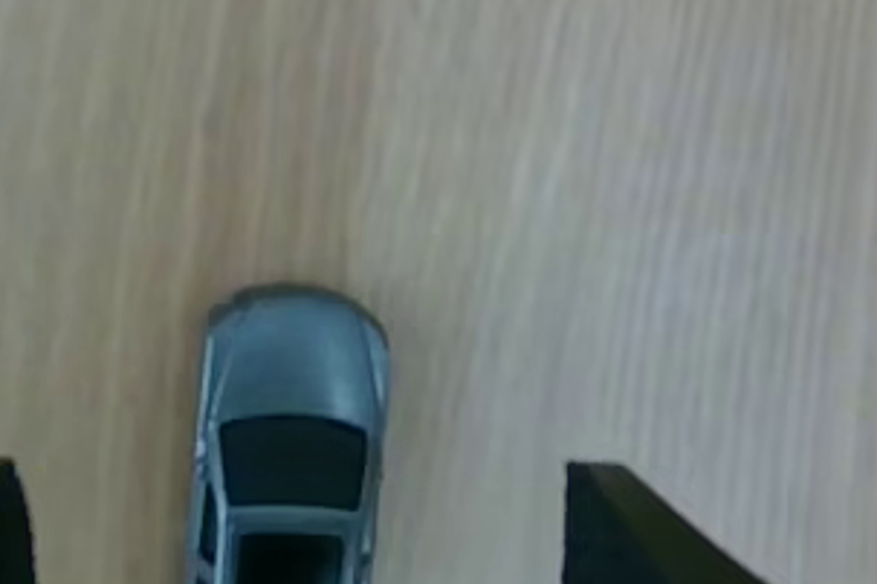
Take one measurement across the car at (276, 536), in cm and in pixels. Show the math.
Real size ~ 2.4 cm
Edges: (190, 527), (371, 546)
Size in pixels = sqrt((371 - 190)**2 + (546 - 527)**2) = 182 px
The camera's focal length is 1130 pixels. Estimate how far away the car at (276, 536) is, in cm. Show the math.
Distance = focal length * real size / size in pixels = 1130 * 2.4 / 182 = 14.9 cm
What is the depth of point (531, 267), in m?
0.18
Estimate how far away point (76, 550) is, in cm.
16.3
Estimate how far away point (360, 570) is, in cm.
15.1
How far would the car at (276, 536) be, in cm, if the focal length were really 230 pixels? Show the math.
Distance = focal length * real size / size in pixels = 230 * 2.4 / 182 = 3.0 cm
